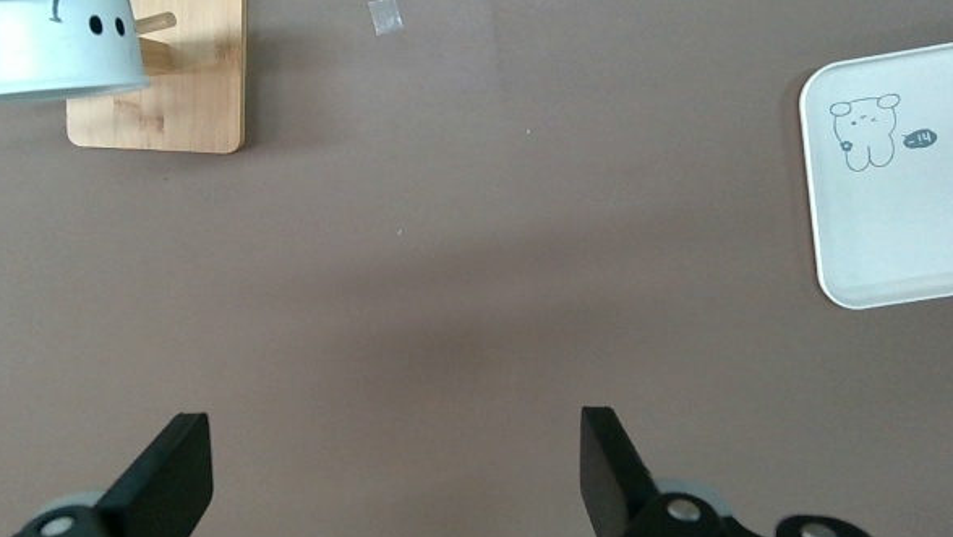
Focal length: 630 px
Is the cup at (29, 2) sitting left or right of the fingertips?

Easy: left.

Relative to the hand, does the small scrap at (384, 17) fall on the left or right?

Hmm, left.

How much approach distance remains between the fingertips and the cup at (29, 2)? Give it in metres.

About 0.13 metres along the axis.

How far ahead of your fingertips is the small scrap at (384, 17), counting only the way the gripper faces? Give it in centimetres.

40 centimetres along the approach axis.

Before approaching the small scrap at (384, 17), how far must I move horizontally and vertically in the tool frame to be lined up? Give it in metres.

You'd move 0.04 metres to the left and 0.18 metres up.

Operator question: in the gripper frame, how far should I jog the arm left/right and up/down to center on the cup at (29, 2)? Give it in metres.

The in-plane displacement from the gripper axis to the cup at (29, 2) amounts to 0.17 metres to the left and 0.13 metres up.

